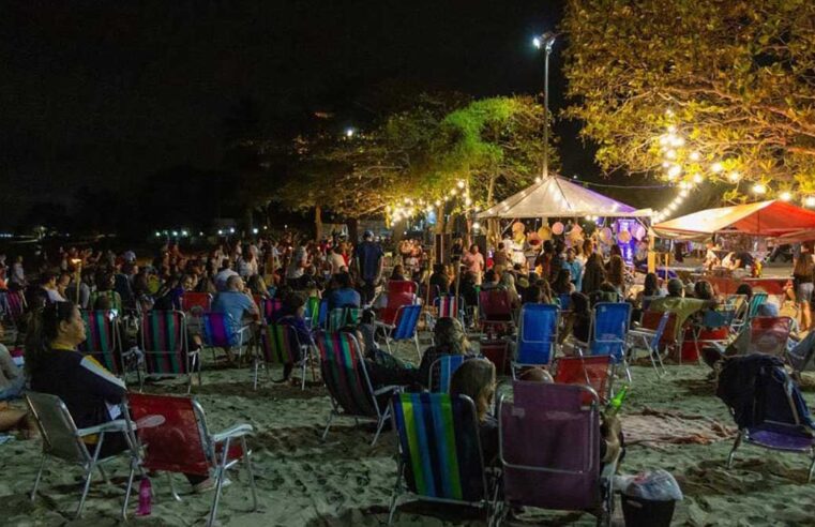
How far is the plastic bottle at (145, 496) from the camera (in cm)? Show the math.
Endpoints: (146, 476), (143, 516)
True size ≈ 23.8 cm
Apparent size = √((146 − 143)² + (516 − 476)²) = 40 px
Focal length ≈ 700 px
Distance from the camera = focal length × true size ÷ apparent size = 700 × 23.8 ÷ 40 = 416.5 cm
